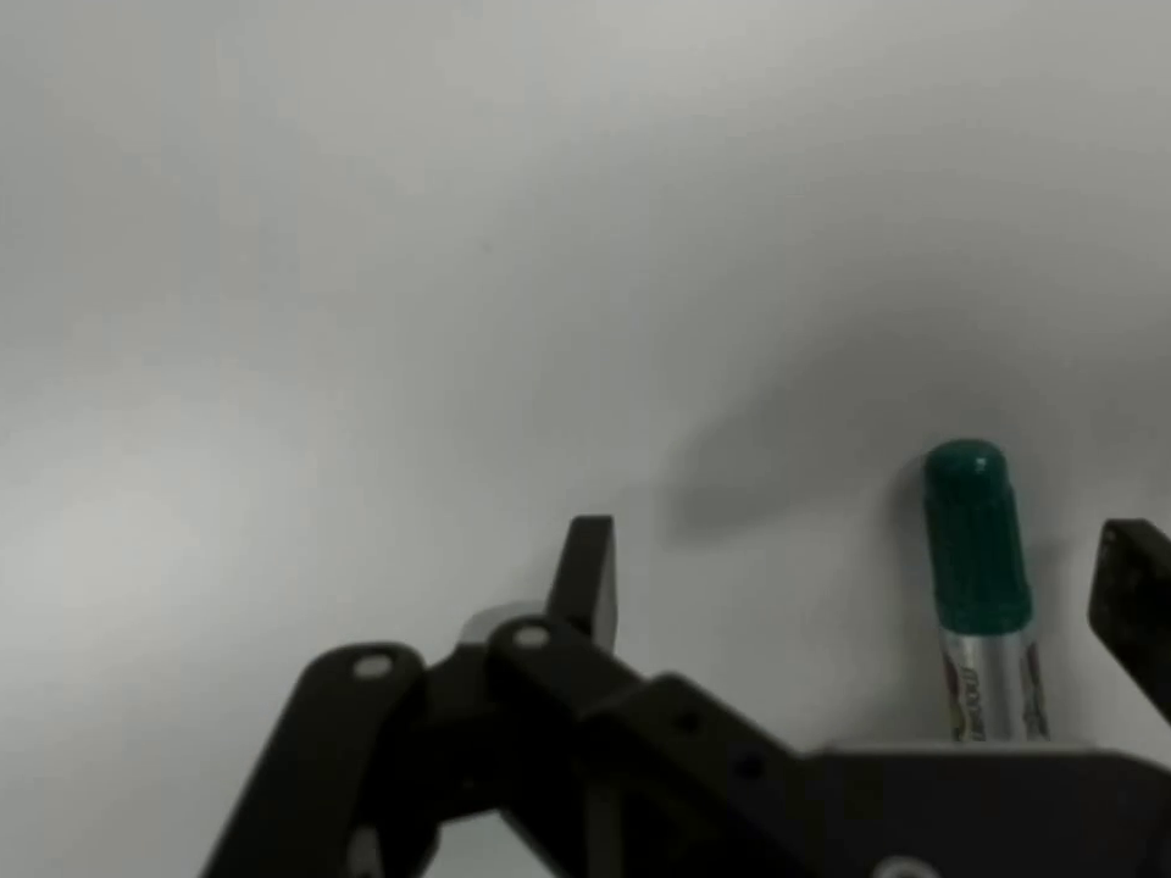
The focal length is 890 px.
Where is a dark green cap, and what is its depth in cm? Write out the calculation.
Location: (972, 513)
Edge pixels: (957, 440), (989, 635)
Size in pixels = √((989 - 957)² + (635 - 440)²) = 198 px
Actual size ≈ 3.6 cm
Depth = focal length · actual size / size in pixels = 890 · 3.6 / 198 = 16.2 cm
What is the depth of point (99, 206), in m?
0.166
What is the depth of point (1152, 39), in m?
0.150
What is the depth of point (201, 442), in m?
0.177
